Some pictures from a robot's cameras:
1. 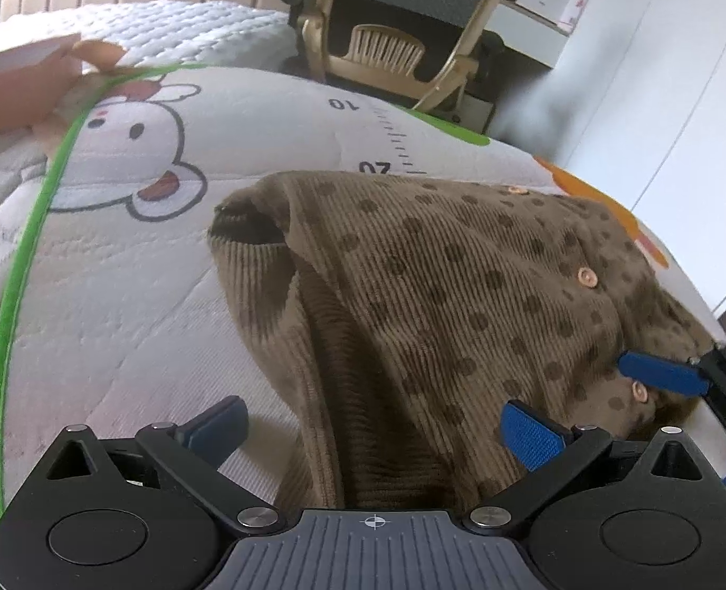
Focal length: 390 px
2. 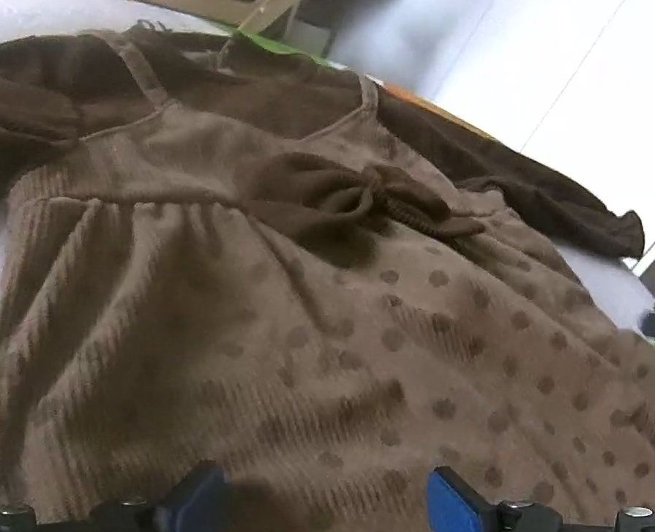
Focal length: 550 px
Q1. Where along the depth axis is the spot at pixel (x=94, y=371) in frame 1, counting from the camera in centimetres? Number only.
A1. 14.6

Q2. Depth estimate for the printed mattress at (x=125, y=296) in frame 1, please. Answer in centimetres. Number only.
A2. 17.7

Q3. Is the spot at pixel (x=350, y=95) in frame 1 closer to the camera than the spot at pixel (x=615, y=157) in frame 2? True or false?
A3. True

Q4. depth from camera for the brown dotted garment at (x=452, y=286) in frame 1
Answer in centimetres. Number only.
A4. 17.8

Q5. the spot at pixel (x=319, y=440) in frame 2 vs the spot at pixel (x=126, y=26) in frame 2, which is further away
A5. spot at pixel (x=126, y=26) in frame 2

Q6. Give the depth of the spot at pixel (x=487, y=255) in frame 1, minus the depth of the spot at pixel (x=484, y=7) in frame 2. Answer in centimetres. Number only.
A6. -105.8

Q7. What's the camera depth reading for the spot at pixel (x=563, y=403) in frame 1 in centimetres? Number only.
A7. 16.1

